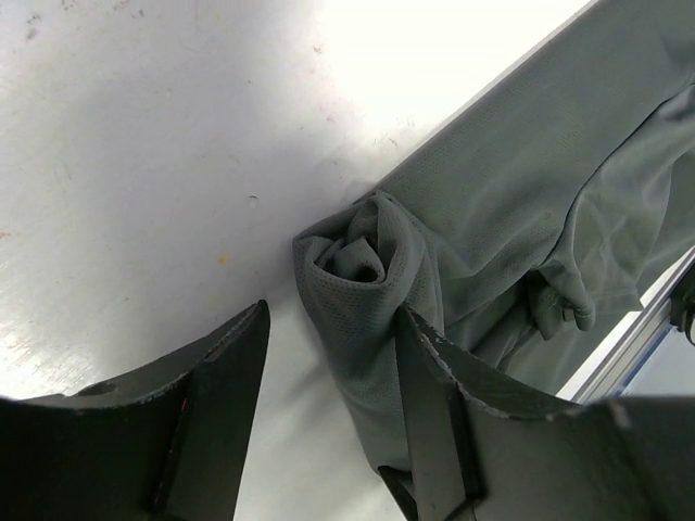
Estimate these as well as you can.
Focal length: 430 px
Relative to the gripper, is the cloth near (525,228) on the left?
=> no
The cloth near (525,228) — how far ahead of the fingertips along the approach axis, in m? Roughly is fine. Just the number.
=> 0.05
